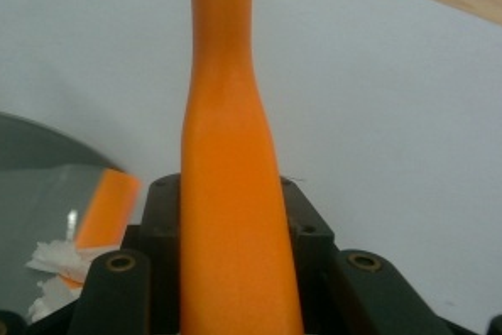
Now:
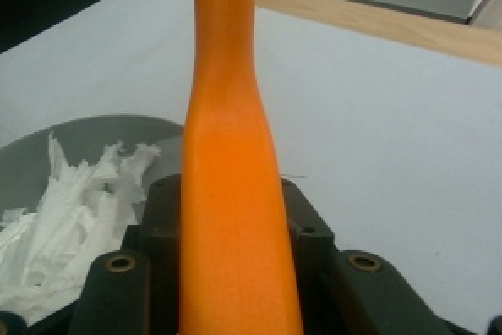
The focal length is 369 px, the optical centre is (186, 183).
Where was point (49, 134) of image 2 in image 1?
moved
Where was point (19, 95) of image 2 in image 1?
out of view
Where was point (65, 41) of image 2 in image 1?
out of view
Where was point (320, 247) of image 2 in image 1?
on the gripper
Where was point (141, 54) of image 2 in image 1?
out of view
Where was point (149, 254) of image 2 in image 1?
on the gripper
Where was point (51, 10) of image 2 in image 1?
out of view
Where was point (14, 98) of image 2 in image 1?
out of view
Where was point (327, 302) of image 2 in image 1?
on the gripper
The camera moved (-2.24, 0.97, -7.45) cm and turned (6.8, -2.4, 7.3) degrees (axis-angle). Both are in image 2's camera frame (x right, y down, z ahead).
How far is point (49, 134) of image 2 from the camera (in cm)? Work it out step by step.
Same point in image 1: it moved, so can't triangulate
Depth ≈ 22.8 cm
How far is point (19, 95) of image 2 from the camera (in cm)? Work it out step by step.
Same point in image 1: out of view, so can't triangulate
Depth ≈ 35.5 cm
